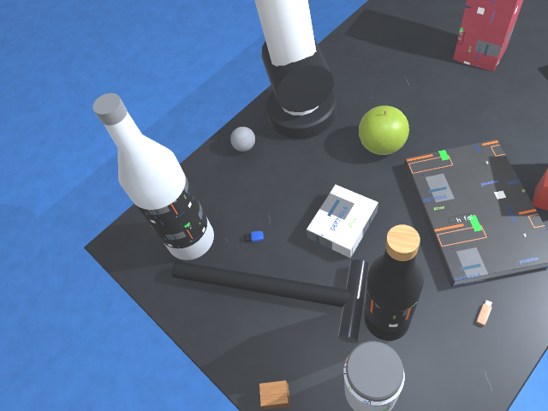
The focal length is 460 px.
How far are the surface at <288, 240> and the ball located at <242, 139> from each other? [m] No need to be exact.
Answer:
0.20 m.
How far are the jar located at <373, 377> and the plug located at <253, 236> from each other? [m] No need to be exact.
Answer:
0.30 m.
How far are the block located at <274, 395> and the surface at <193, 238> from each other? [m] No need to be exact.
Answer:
0.24 m.
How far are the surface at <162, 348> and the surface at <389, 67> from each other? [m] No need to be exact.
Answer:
1.23 m.
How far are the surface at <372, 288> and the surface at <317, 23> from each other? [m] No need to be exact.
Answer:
2.20 m.
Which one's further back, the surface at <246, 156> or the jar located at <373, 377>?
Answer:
The surface at <246, 156>.
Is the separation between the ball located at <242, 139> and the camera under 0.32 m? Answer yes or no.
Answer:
No.
